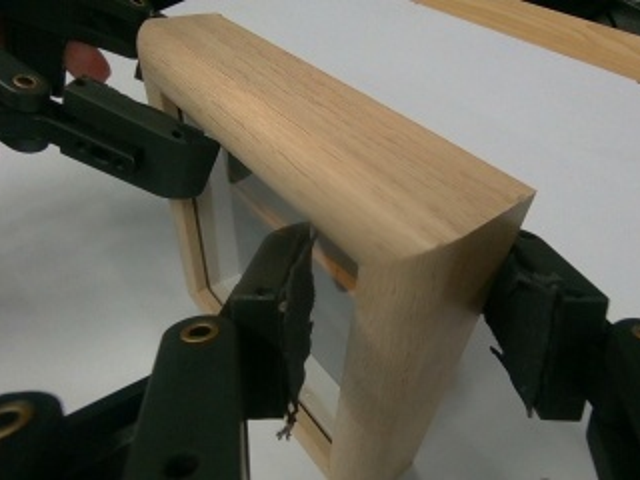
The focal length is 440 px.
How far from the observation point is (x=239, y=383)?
58 millimetres

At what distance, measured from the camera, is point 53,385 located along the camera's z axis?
0.201 meters

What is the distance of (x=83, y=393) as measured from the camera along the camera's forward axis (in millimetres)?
196

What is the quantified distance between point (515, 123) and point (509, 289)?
21.7 cm

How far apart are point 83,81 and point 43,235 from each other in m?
0.180

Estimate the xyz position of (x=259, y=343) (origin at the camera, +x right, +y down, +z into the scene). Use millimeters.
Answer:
(-10, 16, 71)

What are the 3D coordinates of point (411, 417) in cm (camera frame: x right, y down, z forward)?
(2.0, 3.9, 9.5)

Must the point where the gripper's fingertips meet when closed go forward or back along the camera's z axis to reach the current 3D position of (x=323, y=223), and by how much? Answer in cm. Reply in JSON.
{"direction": "back", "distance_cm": 3.7}

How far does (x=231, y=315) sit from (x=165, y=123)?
0.073 meters

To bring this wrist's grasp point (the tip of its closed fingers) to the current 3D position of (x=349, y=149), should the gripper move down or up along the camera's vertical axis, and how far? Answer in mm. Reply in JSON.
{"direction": "up", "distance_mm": 23}

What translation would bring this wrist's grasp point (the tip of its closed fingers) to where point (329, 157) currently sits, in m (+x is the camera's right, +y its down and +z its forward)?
(-0.016, -0.021, -0.035)

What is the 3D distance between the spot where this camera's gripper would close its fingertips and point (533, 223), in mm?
136

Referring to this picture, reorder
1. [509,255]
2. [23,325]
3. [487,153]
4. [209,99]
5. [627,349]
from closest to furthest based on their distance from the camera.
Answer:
[627,349]
[509,255]
[209,99]
[23,325]
[487,153]

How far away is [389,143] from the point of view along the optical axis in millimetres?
80

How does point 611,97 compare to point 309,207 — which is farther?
point 611,97

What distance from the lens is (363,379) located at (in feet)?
0.274

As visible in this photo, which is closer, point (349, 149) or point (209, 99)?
point (349, 149)

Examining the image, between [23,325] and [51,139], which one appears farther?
[23,325]

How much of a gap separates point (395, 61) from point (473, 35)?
0.070 m

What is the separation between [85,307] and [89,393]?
48mm

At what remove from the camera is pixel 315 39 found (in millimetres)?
367

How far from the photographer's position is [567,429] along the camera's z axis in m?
0.152

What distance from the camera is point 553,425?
0.504 feet

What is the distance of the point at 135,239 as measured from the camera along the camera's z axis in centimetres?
25.1

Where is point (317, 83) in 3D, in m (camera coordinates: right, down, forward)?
(0.000, -0.036, 0.099)

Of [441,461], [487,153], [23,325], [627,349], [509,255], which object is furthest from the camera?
[487,153]

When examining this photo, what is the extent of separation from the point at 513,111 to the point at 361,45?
0.469 ft
